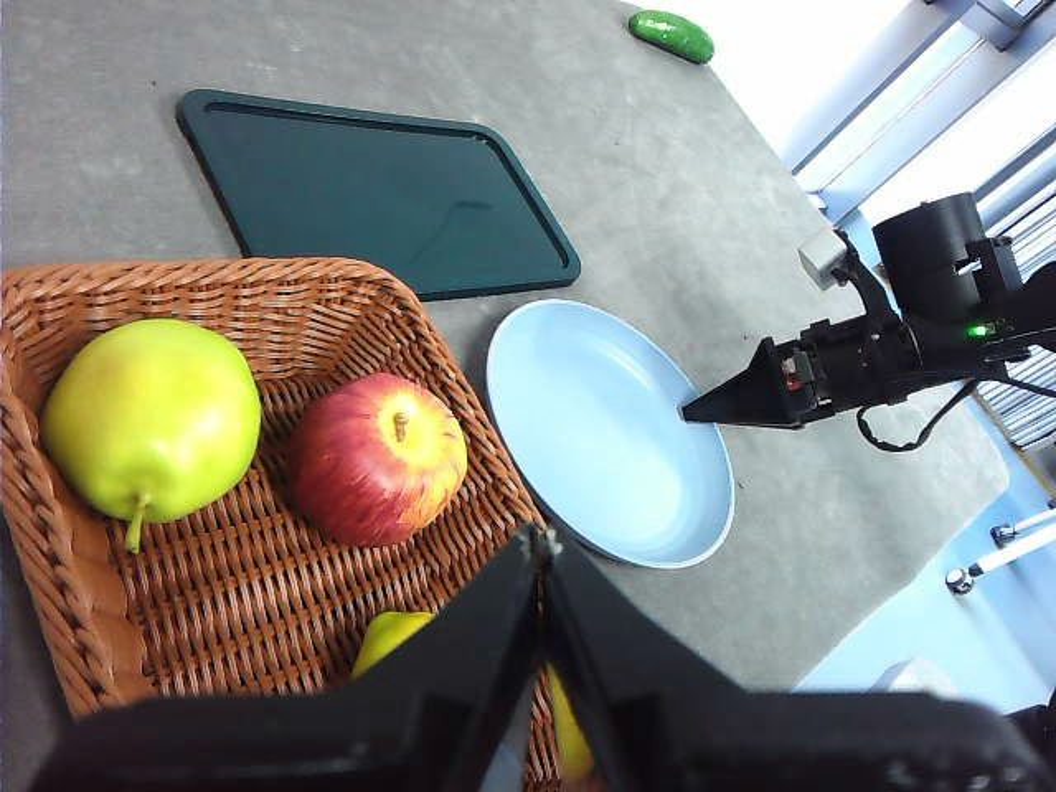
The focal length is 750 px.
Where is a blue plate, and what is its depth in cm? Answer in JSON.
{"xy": [584, 395], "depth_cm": 52.3}
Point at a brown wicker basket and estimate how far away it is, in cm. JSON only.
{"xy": [236, 601], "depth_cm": 30.5}
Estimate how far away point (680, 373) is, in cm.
57.1
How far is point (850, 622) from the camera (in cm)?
55.3
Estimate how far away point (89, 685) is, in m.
0.218
